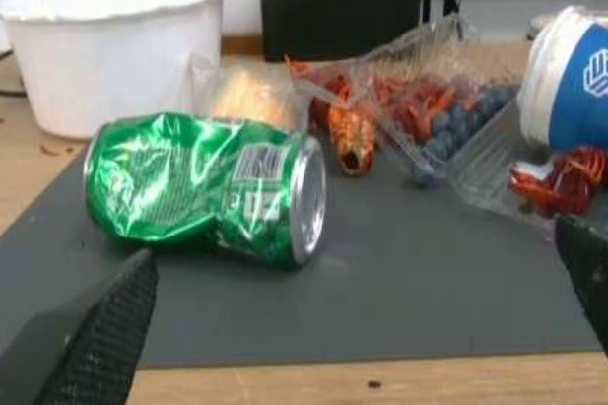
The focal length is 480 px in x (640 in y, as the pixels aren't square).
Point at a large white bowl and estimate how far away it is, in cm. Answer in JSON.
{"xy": [101, 52], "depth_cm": 41.0}
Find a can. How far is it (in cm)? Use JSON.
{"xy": [183, 180], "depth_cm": 28.5}
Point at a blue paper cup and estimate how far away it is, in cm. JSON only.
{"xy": [594, 90], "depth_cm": 34.3}
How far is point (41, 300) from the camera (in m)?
0.262
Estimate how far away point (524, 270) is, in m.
0.272
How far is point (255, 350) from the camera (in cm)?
22.7
